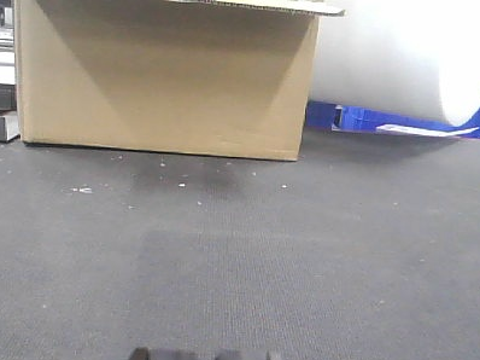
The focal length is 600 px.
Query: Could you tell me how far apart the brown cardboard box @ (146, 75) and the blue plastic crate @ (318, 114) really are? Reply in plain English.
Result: They're about 53.3 cm apart.
